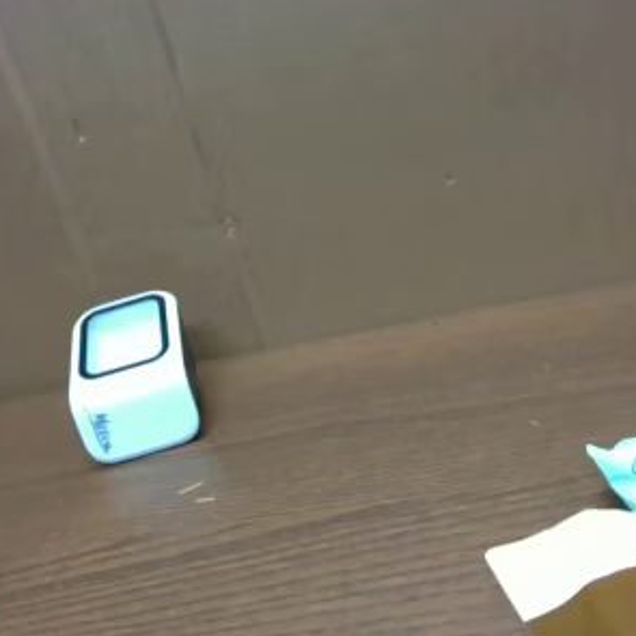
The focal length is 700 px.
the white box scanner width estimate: 9.3cm
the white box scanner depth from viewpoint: 52.2cm
